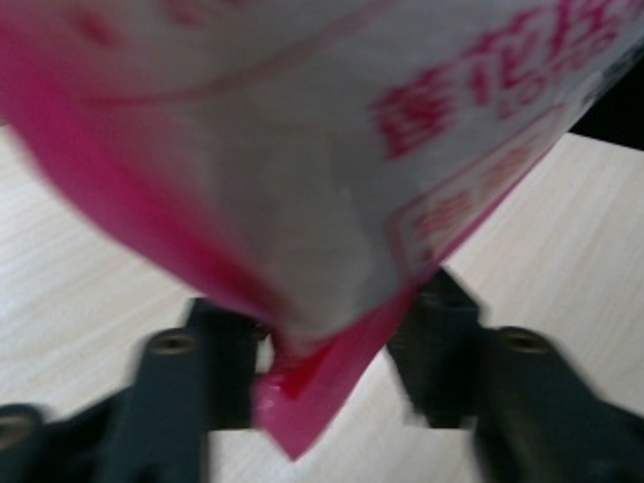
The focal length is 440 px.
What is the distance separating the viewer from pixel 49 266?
0.20 meters

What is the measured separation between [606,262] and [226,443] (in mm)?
185

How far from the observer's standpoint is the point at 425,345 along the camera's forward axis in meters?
0.08

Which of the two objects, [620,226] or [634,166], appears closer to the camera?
[620,226]

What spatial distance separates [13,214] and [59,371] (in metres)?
0.12

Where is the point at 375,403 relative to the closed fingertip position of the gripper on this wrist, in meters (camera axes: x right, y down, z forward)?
(0.018, 0.049, 0.042)

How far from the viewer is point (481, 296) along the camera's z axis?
0.19 metres

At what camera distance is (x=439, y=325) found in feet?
0.25

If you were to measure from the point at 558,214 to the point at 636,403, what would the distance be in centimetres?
10.8

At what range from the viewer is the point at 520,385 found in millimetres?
63

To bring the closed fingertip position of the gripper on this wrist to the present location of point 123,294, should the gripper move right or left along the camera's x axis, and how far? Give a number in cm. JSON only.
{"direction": "left", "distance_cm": 9.0}

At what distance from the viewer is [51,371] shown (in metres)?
0.16

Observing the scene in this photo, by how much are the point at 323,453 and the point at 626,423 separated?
0.10 metres

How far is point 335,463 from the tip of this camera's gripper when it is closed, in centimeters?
6.8

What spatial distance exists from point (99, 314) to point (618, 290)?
224mm

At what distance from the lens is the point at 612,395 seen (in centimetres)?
16.0

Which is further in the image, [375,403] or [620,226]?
[620,226]

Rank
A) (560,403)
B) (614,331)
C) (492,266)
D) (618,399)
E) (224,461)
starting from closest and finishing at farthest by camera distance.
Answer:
(560,403), (224,461), (618,399), (614,331), (492,266)

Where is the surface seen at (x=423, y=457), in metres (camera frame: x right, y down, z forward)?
(0.032, 0.069, 0.142)

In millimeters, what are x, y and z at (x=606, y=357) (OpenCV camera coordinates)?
(106, 44, 172)

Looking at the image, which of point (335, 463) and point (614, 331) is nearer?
point (335, 463)

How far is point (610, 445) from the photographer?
2.10 inches

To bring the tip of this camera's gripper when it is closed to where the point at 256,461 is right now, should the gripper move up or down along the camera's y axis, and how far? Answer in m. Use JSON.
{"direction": "down", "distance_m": 0.063}

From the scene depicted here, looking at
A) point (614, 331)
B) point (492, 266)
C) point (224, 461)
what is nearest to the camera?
point (224, 461)

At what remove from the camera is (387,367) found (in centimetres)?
16.7

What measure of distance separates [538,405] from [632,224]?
0.712ft

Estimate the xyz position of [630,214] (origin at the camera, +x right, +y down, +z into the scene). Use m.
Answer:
(0.159, -0.014, 0.239)
